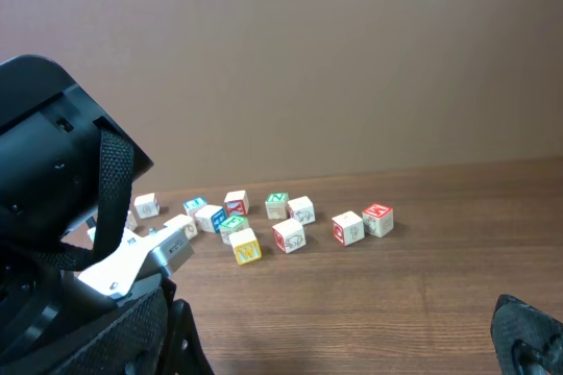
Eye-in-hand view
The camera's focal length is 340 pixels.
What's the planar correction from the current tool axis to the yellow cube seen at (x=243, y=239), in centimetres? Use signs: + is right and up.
[-10.9, -16.3]
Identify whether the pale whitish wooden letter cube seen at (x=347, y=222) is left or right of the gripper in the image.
right
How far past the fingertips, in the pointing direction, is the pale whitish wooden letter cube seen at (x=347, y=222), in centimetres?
30.1
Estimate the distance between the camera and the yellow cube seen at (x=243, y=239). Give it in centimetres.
42.1
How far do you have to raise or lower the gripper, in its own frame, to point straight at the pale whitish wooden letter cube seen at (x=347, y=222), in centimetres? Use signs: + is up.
-14.9
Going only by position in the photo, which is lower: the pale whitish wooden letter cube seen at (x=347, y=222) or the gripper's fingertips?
the gripper's fingertips
